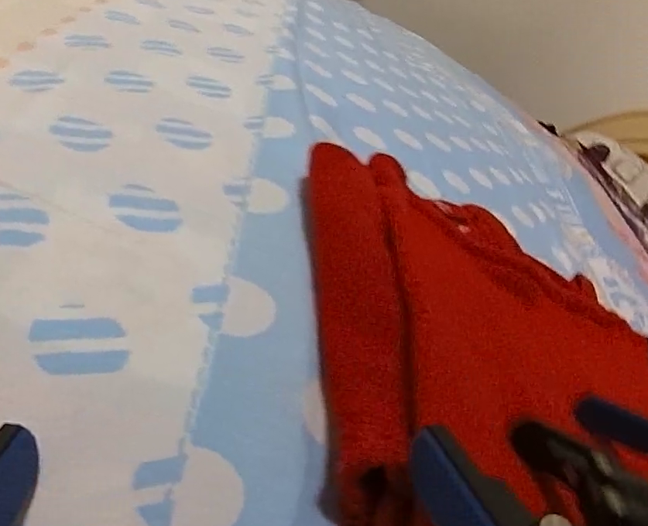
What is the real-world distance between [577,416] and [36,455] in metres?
0.24

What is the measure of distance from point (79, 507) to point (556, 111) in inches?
89.16

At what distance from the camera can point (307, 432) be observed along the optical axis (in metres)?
0.14

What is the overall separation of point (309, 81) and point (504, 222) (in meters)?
0.21

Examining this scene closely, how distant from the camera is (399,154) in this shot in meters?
0.38

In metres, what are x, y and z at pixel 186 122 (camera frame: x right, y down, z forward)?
(-0.073, -0.078, 0.245)

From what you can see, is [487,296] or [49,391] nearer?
[49,391]

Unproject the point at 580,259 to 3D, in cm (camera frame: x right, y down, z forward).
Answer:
(28.8, -0.9, 47.3)

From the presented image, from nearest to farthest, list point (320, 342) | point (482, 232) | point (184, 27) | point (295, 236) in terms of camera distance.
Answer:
1. point (320, 342)
2. point (295, 236)
3. point (482, 232)
4. point (184, 27)

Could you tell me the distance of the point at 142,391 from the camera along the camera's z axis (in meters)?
0.12

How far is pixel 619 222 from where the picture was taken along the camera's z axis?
0.93 meters

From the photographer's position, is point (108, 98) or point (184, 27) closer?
point (108, 98)

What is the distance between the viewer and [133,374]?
0.13 metres

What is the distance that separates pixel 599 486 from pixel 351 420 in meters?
0.10

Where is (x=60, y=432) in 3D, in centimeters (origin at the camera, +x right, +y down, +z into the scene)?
(-6.6, 4.4, 10.1)

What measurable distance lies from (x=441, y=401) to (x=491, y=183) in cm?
36.4

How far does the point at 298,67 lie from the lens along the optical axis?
0.40m

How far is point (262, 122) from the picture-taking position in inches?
11.22

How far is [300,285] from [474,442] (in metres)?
0.10

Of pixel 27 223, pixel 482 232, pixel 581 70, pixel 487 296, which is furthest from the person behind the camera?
pixel 581 70

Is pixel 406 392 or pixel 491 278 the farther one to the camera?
pixel 491 278

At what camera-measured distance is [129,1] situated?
347 mm

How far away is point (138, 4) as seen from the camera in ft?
1.16
